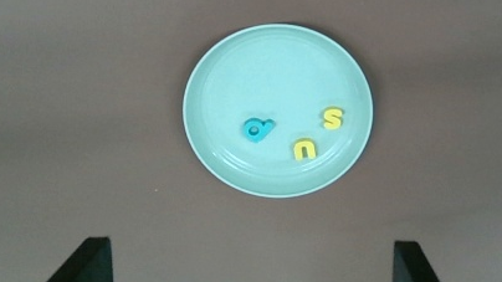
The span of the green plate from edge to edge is 19.9 centimetres.
